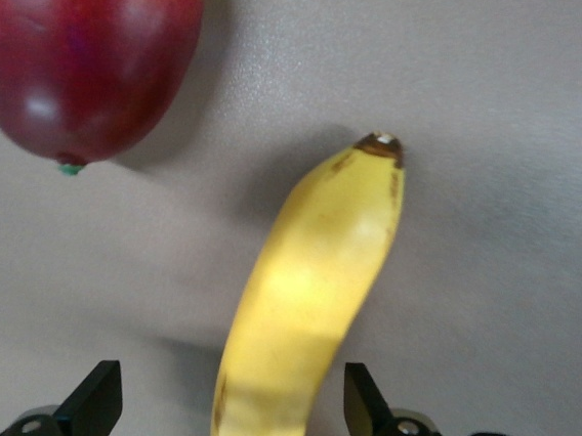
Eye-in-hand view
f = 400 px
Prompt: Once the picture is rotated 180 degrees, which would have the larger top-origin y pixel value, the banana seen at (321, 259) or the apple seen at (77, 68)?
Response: the apple

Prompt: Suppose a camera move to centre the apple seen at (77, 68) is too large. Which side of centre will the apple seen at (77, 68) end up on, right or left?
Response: right

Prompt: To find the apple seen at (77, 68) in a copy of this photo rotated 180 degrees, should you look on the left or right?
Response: right

